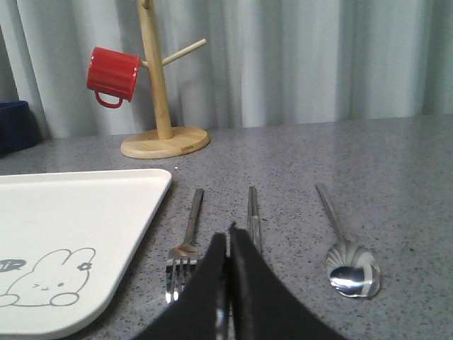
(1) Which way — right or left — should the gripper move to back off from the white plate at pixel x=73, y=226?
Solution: right
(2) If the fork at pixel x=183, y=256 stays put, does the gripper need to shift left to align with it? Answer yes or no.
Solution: yes
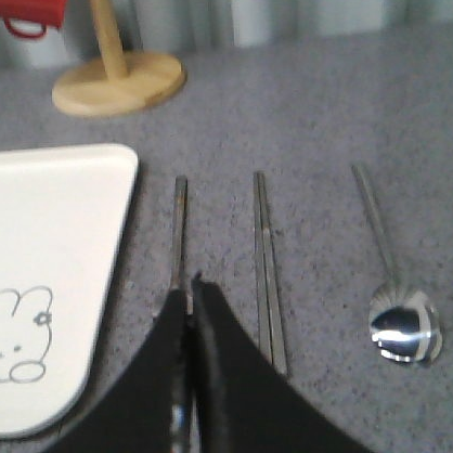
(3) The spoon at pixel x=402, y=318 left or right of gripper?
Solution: right
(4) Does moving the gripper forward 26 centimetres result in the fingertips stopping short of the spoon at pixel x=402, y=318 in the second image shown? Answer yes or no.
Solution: no
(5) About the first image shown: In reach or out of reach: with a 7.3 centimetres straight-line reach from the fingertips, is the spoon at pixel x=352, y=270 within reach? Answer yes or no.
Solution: no
